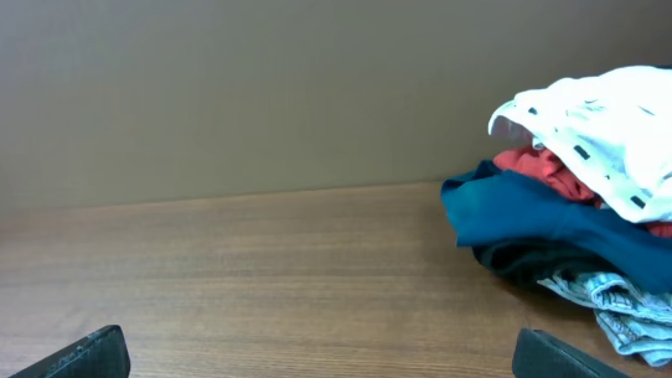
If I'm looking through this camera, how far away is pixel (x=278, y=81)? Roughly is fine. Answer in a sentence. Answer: In camera coordinates, pixel (x=278, y=81) has a depth of 57cm.
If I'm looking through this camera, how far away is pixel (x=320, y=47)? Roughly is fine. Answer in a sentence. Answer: In camera coordinates, pixel (x=320, y=47) has a depth of 54cm.
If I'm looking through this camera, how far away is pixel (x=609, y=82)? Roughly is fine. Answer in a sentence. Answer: In camera coordinates, pixel (x=609, y=82) has a depth of 36cm.
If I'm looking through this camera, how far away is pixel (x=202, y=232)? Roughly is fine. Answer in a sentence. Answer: In camera coordinates, pixel (x=202, y=232) has a depth of 58cm.
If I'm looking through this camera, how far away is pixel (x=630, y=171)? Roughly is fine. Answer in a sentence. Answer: In camera coordinates, pixel (x=630, y=171) has a depth of 29cm.
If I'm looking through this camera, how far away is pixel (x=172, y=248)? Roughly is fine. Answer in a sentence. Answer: In camera coordinates, pixel (x=172, y=248) has a depth of 55cm.
